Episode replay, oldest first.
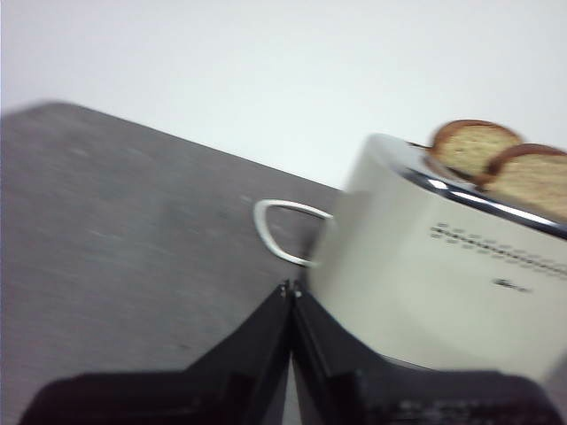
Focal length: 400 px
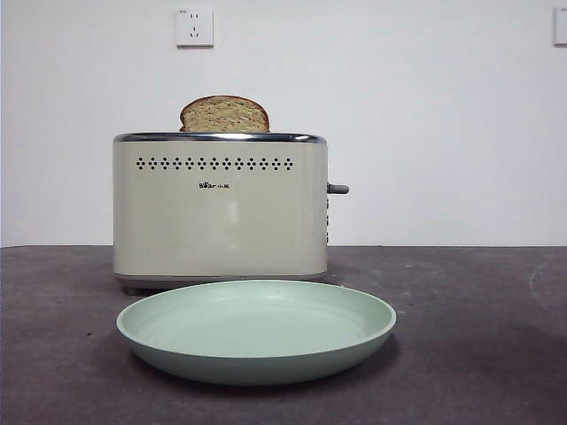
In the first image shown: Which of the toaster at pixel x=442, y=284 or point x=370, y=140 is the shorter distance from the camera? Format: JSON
{"estimate": "toaster at pixel x=442, y=284"}

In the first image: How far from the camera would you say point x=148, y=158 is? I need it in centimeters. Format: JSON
{"estimate_cm": 61.3}

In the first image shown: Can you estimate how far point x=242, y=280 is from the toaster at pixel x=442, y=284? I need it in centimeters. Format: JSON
{"estimate_cm": 19.6}

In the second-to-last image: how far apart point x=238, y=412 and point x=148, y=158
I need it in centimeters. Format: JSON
{"estimate_cm": 59.9}

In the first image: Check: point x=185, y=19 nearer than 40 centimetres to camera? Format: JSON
{"estimate": false}

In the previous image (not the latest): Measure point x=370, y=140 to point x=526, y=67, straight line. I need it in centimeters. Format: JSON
{"estimate_cm": 53.6}

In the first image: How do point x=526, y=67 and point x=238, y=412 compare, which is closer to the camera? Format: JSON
{"estimate": "point x=238, y=412"}

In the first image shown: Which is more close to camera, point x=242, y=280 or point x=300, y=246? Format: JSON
{"estimate": "point x=242, y=280"}

